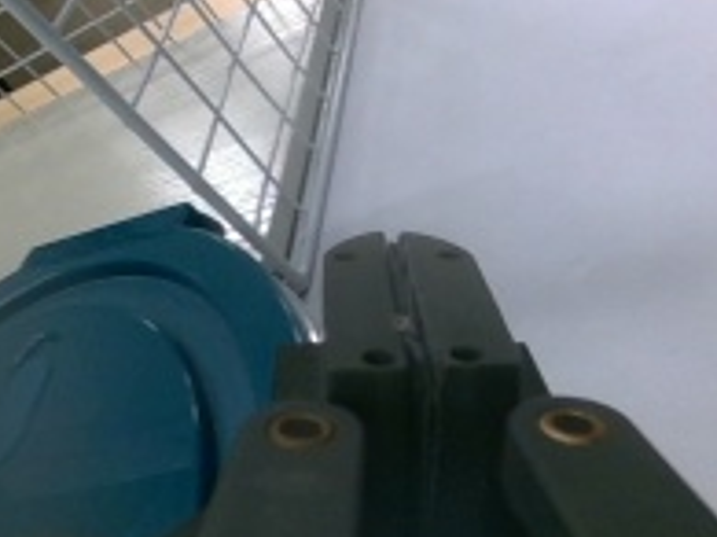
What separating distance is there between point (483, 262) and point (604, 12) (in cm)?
8.6

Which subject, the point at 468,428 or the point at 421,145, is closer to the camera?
the point at 468,428

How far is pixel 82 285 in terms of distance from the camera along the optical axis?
16.5cm

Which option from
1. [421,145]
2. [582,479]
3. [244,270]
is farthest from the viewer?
[421,145]

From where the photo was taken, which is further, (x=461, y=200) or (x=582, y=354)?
(x=461, y=200)

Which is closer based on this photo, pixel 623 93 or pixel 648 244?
pixel 648 244

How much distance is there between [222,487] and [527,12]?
0.217 metres

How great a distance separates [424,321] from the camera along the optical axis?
88 millimetres

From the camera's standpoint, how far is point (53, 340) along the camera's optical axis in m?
0.159

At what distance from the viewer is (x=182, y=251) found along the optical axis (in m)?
0.146

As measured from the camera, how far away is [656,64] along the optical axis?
0.684 ft

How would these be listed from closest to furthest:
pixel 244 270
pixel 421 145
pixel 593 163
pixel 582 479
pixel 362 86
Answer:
pixel 582 479
pixel 244 270
pixel 593 163
pixel 421 145
pixel 362 86

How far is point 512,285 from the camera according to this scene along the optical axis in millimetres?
192

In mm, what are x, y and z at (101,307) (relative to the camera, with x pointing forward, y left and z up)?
(154, 50, -8)

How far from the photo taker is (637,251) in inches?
7.05

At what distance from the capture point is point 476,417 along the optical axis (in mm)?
81

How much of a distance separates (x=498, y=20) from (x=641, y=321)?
0.123 meters

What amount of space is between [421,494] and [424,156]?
0.163m

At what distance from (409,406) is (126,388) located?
62 mm

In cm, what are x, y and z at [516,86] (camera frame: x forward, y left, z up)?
(23.1, -4.5, 5.3)

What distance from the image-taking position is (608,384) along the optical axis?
164mm

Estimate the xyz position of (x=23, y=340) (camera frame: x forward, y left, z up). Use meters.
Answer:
(0.164, 0.070, -0.015)

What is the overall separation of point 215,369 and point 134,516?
0.024 meters
